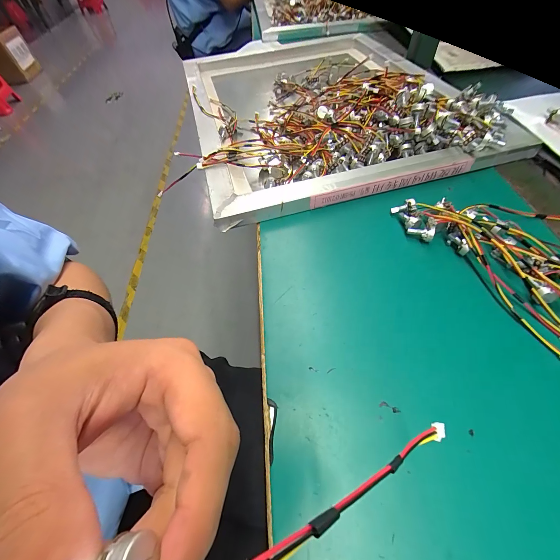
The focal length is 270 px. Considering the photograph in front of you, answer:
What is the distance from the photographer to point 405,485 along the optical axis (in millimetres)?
165

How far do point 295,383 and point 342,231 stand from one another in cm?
16.3

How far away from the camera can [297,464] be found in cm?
17.4

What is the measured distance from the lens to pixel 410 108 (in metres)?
0.336

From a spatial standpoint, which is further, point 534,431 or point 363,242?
point 363,242

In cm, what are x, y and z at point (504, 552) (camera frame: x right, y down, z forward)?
(12.5, 15.2, 14.8)

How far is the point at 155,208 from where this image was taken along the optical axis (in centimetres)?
155.0

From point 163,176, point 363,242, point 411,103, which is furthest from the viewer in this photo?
point 163,176

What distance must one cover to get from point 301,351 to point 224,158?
0.263 m

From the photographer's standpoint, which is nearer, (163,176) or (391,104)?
(391,104)

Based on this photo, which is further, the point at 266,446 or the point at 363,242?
the point at 363,242

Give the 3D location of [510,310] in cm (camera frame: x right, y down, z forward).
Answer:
(19.3, 2.5, 22.2)

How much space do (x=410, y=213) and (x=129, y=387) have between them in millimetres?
291

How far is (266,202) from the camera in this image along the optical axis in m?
0.314

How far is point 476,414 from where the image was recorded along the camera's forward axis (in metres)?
0.185

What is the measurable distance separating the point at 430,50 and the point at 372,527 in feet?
2.181

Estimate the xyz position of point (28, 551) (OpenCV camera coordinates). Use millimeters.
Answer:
(-59, 64, 63)

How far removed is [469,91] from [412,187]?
5.66 inches

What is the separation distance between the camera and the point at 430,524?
0.155m

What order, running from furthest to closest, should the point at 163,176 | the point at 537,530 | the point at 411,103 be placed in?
1. the point at 163,176
2. the point at 411,103
3. the point at 537,530

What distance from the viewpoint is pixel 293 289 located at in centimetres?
25.1

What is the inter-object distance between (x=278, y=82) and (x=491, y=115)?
1.223ft

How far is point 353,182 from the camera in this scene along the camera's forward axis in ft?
0.990
